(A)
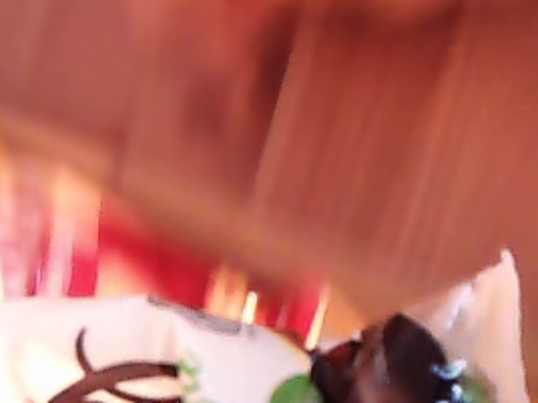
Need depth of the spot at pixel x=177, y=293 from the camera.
22.5 cm

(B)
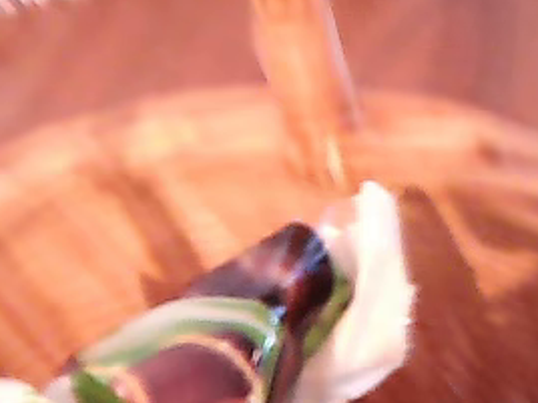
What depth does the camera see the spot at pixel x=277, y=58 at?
18.6 cm

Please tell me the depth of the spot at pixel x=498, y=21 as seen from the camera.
41.8 cm

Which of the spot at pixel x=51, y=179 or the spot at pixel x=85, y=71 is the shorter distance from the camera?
the spot at pixel x=51, y=179

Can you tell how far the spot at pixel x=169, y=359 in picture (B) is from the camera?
13.1 cm

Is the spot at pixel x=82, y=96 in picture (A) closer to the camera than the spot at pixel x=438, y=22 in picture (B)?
yes

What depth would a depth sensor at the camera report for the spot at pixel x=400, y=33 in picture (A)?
27.0 cm

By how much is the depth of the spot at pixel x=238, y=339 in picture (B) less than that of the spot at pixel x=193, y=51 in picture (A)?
15.9 cm

